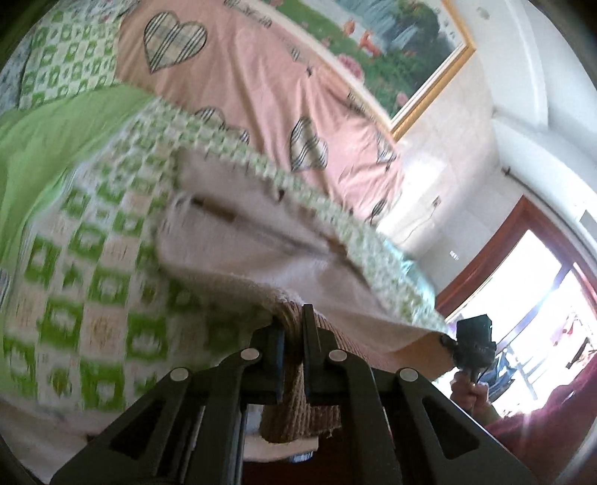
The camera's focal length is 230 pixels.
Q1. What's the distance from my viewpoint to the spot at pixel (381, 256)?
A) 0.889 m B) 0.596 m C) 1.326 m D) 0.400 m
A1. A) 0.889 m

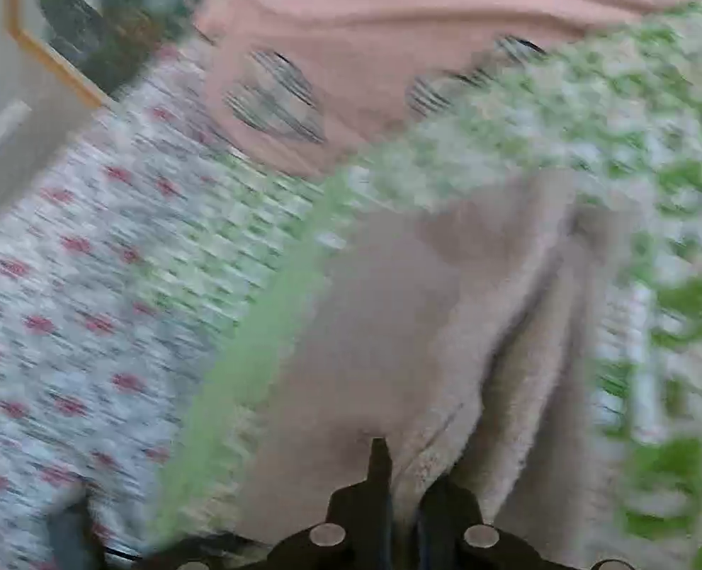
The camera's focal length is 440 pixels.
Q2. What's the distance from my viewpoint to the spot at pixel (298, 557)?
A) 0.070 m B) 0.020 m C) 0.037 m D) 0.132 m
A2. A) 0.070 m

